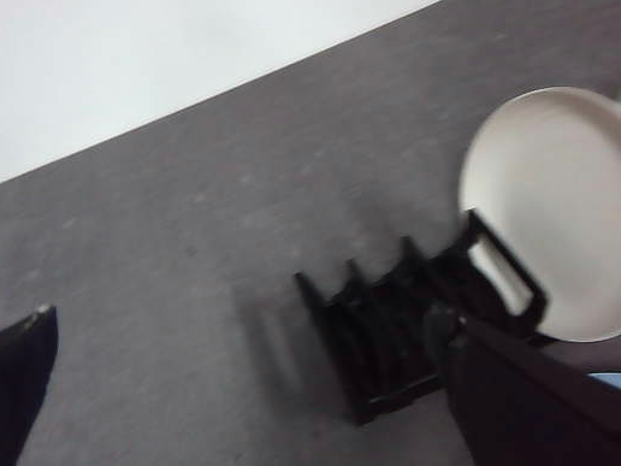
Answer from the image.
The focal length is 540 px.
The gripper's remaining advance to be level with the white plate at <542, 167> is 13.5in.
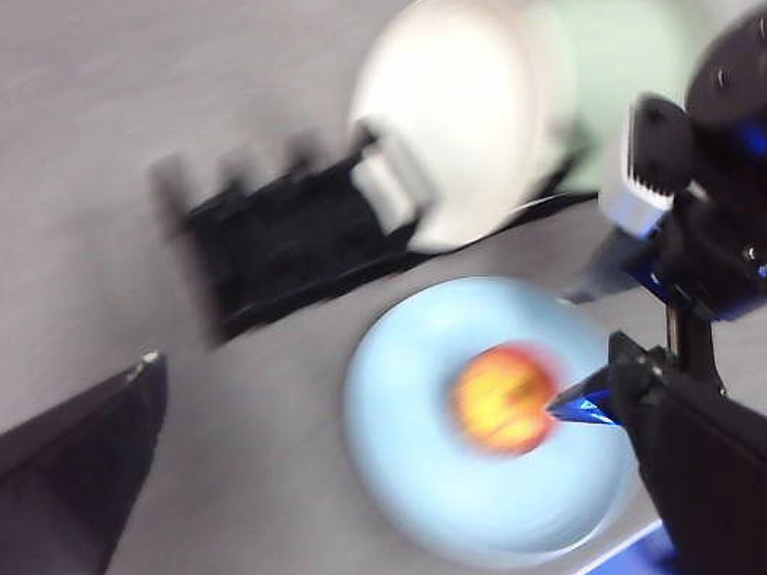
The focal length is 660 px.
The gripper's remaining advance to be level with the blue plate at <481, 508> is 9.0in.
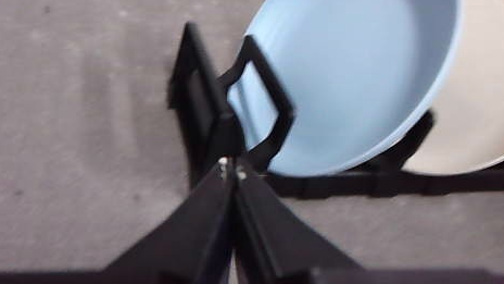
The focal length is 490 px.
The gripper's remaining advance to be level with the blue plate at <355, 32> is 10.2in.
